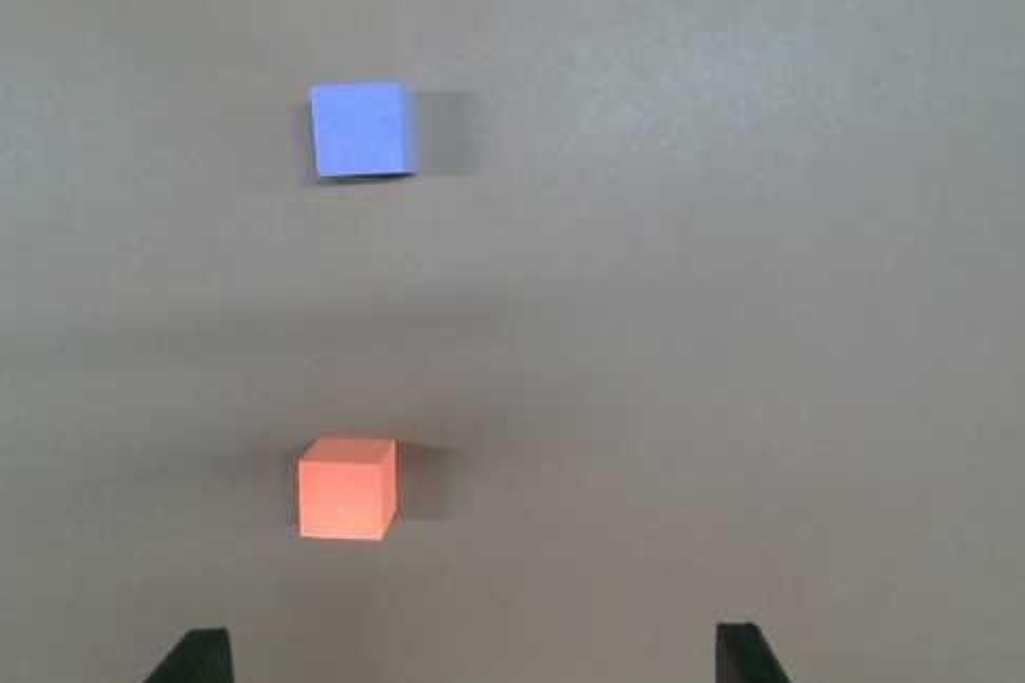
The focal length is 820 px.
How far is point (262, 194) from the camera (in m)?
0.622
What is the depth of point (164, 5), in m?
0.594
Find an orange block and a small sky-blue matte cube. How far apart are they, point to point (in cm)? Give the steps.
Orange block: at (346, 476), depth ~ 60.1 cm
Small sky-blue matte cube: at (361, 119), depth ~ 54.8 cm
Offset across the image ~ 24.8 cm
Depth offset = 60.1 - 54.8 = 5.3 cm
Distance = sqrt(offset across the image**2 + depth offset**2) = sqrt(24.8**2 + 5.3**2) = 25.4 cm
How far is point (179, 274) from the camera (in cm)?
63.8
